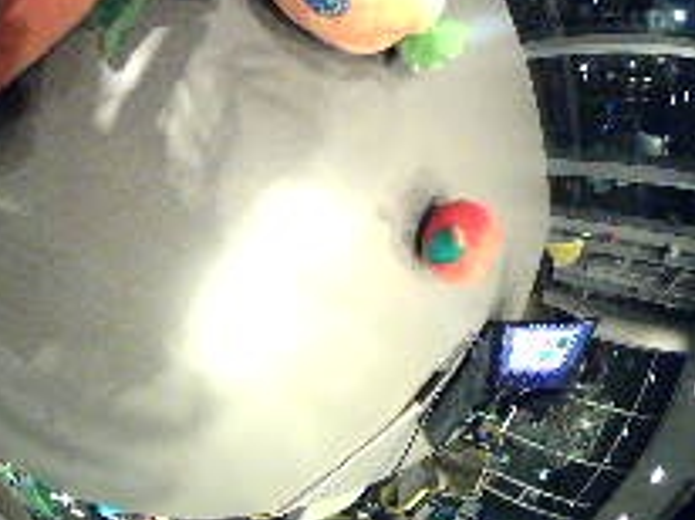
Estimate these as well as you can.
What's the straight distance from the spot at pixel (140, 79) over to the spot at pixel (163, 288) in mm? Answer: 104 millimetres
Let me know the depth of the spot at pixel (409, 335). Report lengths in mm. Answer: 289 millimetres
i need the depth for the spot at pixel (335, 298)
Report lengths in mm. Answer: 192 millimetres
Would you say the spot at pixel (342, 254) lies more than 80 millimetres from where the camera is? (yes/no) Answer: Yes
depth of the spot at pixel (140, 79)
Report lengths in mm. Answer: 72 millimetres
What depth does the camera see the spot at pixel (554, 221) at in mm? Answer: 2659 millimetres
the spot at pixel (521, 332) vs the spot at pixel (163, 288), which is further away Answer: The spot at pixel (521, 332)
